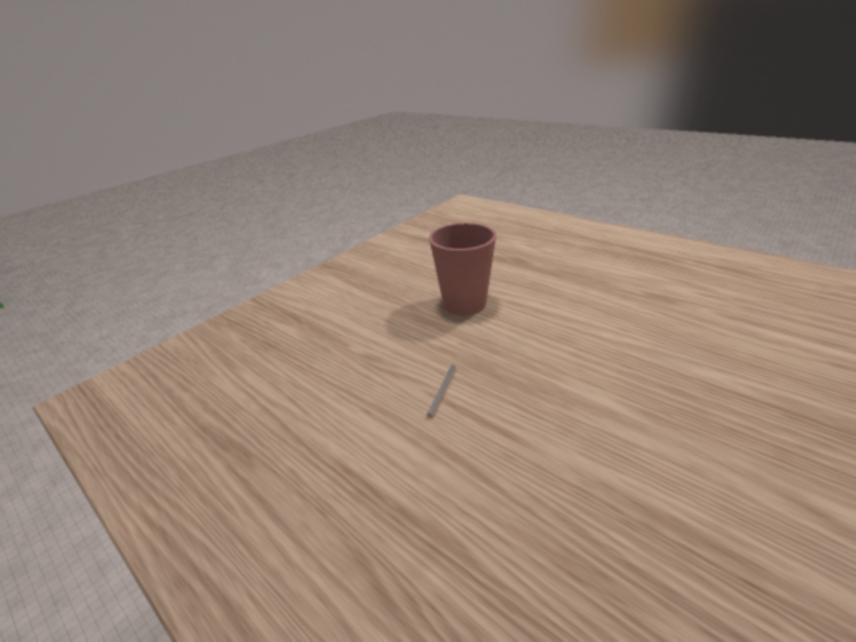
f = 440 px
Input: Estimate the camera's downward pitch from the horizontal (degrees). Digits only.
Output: 34
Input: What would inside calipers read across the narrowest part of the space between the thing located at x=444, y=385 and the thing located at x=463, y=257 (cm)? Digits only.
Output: 8
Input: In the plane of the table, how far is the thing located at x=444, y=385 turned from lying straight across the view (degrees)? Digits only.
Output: 69
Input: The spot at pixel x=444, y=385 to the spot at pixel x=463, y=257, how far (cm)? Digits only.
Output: 12
